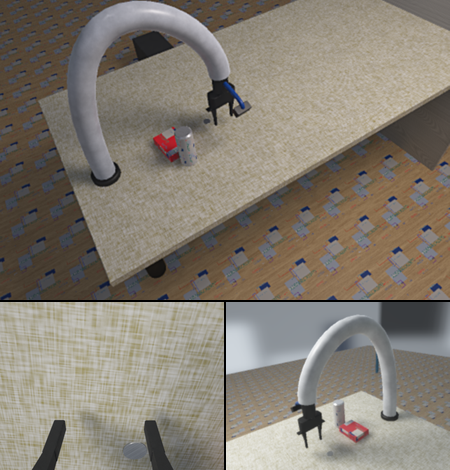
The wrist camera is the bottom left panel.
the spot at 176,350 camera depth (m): 0.149
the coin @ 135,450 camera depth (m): 0.202
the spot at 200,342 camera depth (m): 0.146
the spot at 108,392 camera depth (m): 0.168
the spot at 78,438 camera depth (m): 0.196
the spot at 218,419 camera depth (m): 0.184
